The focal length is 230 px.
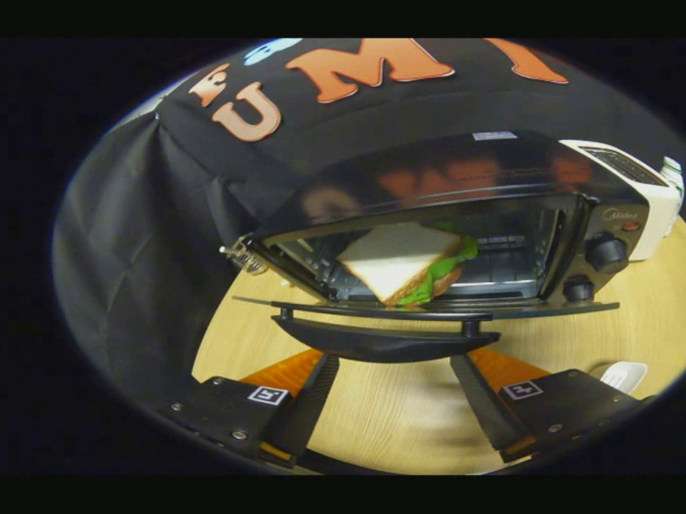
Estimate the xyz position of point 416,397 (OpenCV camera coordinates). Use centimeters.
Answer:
(7.7, 18.9, 21.8)

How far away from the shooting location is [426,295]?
0.260 metres

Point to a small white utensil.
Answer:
(624, 375)

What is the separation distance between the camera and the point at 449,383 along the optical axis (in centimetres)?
21.0

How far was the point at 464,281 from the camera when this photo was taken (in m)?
0.265

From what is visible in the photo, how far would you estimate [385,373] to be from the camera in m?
0.263

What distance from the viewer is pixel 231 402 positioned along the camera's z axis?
6.6 cm

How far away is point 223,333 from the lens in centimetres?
55.4

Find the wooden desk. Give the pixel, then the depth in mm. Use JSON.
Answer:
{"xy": [385, 421], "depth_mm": 212}

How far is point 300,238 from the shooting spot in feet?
0.777

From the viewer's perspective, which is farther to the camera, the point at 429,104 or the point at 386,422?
the point at 429,104

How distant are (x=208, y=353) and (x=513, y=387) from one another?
0.705m

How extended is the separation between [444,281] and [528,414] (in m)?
0.231

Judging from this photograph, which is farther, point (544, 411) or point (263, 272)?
point (263, 272)

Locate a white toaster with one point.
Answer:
[646, 193]

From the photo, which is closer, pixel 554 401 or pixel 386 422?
pixel 554 401

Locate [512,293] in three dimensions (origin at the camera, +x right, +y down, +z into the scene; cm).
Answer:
(19.5, 4.9, 21.8)

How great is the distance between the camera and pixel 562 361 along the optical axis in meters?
0.141

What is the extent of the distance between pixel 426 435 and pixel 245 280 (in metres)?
0.665

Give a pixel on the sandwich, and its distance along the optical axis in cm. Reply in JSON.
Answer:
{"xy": [403, 263], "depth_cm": 27.3}

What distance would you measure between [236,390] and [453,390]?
0.235 m
